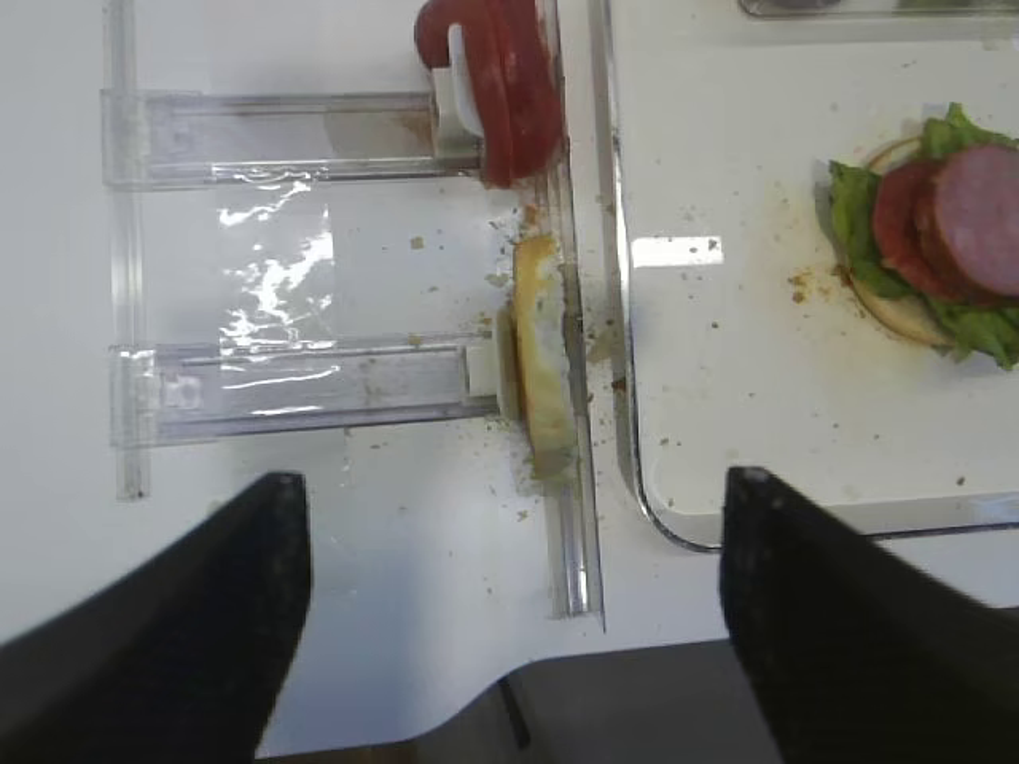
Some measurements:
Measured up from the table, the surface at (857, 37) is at zero centimetres.
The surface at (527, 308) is eight centimetres above the table.
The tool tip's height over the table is twenty centimetres.
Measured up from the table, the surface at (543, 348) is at nine centimetres.
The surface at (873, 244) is two centimetres above the table.
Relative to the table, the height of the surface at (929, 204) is five centimetres.
